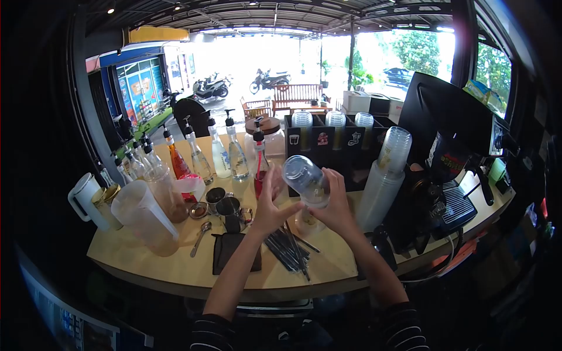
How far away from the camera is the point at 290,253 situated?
17.76 inches

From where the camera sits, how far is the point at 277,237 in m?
0.49

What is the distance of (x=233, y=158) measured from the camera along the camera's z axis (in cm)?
63.2

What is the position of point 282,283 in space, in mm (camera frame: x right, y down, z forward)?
(-6, 263, 409)

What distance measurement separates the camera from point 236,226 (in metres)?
0.52

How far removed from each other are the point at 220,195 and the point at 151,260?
0.33 metres

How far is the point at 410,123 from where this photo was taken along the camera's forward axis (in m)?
0.50

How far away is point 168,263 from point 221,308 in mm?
273

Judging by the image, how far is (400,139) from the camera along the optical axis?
33.5 cm

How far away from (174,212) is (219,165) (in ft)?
0.83

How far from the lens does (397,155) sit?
34.7cm

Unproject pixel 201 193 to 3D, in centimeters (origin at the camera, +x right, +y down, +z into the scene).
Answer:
(-31.2, 4.8, 62.2)

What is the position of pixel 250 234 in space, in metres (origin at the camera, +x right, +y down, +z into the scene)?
(-0.068, 0.105, 0.338)

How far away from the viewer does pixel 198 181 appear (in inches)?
23.68

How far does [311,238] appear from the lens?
497 millimetres

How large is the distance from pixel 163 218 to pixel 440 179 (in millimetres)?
669

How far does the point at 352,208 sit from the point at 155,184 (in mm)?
676

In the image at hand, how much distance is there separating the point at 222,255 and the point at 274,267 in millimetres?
148
